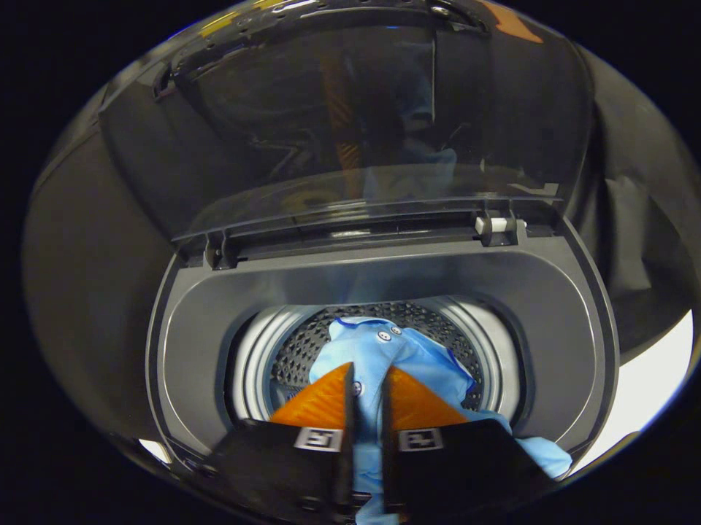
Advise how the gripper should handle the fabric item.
Grip it firmly and lift slowly, without snagging.
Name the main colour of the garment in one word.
Blue
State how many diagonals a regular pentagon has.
A regular pentagon has five diagonals.
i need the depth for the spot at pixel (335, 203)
19.2 centimetres
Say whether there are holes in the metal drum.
Yes, the metal drum is covered with small holes.
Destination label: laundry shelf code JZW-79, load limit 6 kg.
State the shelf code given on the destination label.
Shelf code JZW-79
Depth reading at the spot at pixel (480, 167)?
14.4 centimetres
